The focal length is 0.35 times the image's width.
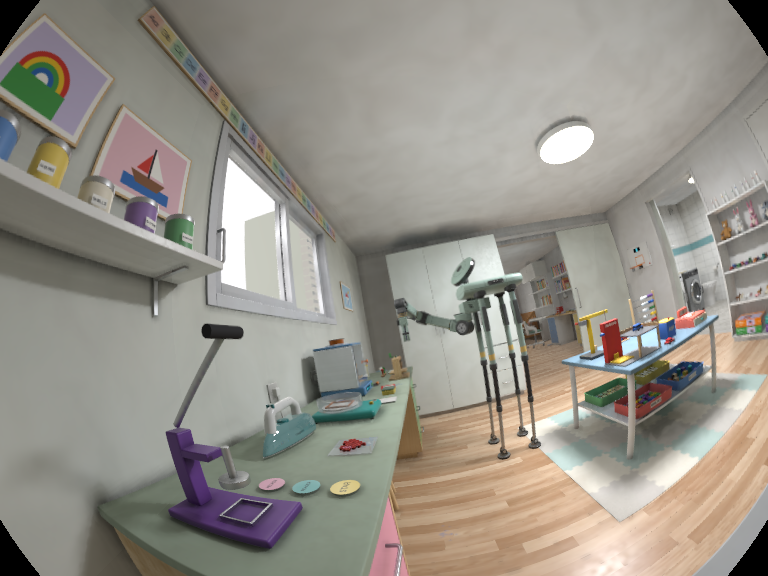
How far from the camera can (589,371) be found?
272.9 cm

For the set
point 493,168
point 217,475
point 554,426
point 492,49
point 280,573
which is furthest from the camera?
point 493,168

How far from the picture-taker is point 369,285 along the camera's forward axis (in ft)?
12.602

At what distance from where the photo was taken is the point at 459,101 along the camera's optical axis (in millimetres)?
1334

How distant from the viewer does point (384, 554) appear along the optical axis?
13.79 inches

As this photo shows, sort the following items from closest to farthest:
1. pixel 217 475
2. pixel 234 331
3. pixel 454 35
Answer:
1. pixel 234 331
2. pixel 217 475
3. pixel 454 35

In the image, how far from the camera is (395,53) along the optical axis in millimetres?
964

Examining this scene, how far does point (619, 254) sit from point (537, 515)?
4.504 metres

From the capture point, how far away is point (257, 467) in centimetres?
53.9

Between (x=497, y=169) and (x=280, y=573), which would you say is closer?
(x=280, y=573)

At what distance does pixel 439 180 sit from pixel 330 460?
2.275 metres

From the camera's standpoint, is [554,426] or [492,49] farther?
[554,426]

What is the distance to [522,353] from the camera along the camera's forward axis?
5.454 feet

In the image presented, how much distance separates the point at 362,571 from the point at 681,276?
5.655 meters

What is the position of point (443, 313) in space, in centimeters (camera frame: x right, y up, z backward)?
(69.5, -29.8, -309.8)

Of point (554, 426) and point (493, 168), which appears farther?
point (493, 168)

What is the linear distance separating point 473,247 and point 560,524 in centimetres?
296.1

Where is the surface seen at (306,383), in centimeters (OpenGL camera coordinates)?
(-44.8, -55.2, -145.2)

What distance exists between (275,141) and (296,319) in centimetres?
111.2

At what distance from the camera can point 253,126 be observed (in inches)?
48.87

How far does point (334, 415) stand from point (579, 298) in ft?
12.835

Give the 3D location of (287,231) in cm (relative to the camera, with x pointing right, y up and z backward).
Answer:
(-62.2, 36.4, -164.0)

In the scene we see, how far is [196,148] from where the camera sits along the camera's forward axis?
78.1 cm
